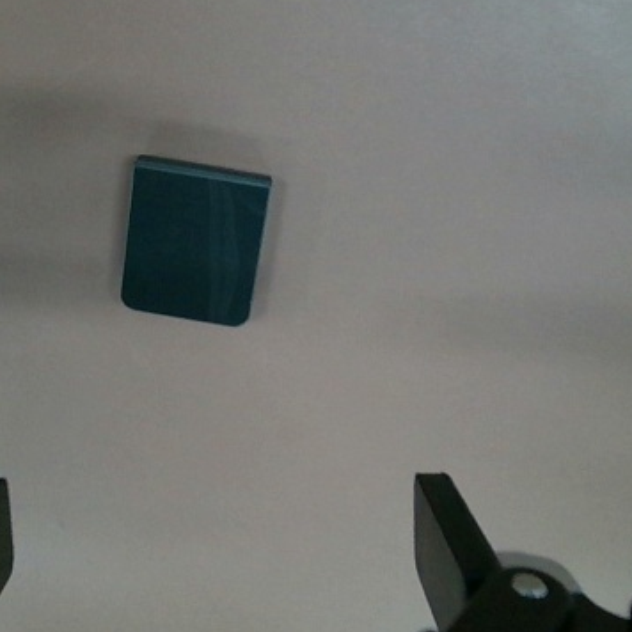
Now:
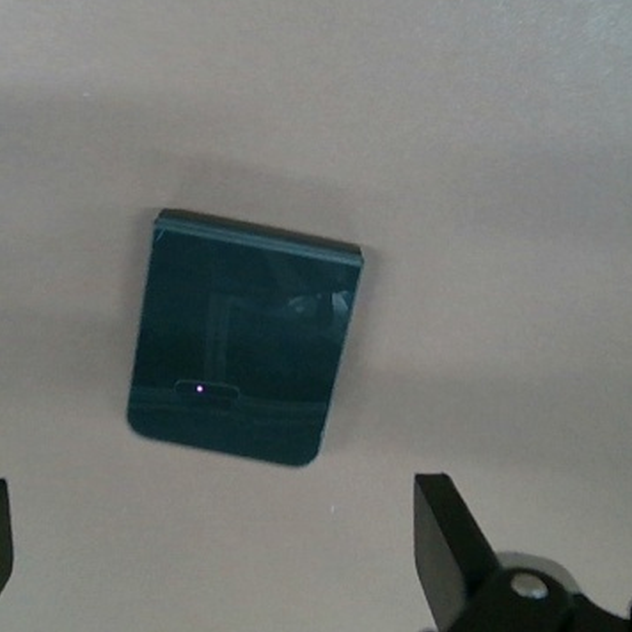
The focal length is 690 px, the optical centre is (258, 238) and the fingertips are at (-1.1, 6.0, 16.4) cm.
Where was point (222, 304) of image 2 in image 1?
[181, 217]
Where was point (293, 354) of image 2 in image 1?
[228, 250]
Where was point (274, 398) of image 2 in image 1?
[217, 279]
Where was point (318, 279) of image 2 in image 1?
[243, 198]
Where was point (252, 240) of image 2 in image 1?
[199, 173]
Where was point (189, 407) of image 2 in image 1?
[162, 285]
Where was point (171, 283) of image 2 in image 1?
[146, 203]
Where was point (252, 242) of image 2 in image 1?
[199, 174]
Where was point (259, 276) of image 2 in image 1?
[204, 198]
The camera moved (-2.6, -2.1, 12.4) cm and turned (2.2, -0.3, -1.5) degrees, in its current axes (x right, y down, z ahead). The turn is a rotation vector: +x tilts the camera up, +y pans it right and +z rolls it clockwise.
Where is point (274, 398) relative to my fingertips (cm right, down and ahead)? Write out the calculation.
Match in image 1: (217, 279)
Lens distortion: small
Without the rotation = (217, 279) rotated by (-2.2, 0.3, 1.5) degrees = (219, 305)
Disparity in y = 305 - 398 = -93 px
Pixels from centre = 305 - 238 = 67 px
Depth = (focal length * move down - pixels from centre * move ahead) / disparity = (690 * (-2.1) - 67 * 12.4) / (-93) = (-1449 - 830.8) / (-93) = -2279.8 / (-93) = 24.5 cm
Right of the camera = (x - centre x) * depth / focal length = (274 - 258) * 24.5 / 690 = 0.6 cm
Down from the camera = (y - centre y) * depth / focal length = (398 - 238) * 24.5 / 690 = 5.7 cm
Offset = (right, down, depth) - fingertips = (0.6, 5.7, 24.5) - (-1.1, 6.0, 16.4) = (1.7, -0.3, 8.1) cm
Between the fingers? no
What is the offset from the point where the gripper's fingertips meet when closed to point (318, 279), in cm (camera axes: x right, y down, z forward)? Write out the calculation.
Match in image 1: (243, 198)
Lens distortion: small
Without the rotation = (243, 198) rotated by (-2.2, 0.3, 1.5) degrees = (247, 224)
Disparity in x = 247 - 318 = -71 px
Pixels from centre = 247 - 258 = -11 px
Depth = (focal length * move right - pixels from centre * move ahead) / disparity = (690 * (-2.6) - (-11) * 12.4) / (-71) = (-1794 - (-136.4)) / (-71) = -1657.6 / (-71) = 23.3 cm
Right of the camera = (x - centre x) * depth / focal length = (318 - 258) * 23.3 / 690 = 2.0 cm
Down from the camera = (y - centre y) * depth / focal length = (279 - 238) * 23.3 / 690 = 1.4 cm
Offset = (right, down, depth) - fingertips = (2.0, 1.4, 23.3) - (-1.1, 6.0, 16.4) = (3.1, -4.6, 6.9) cm
Between the fingers? no
